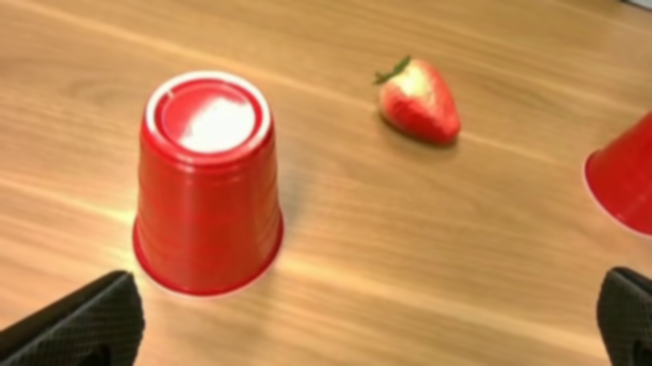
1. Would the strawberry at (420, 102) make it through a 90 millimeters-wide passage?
Yes
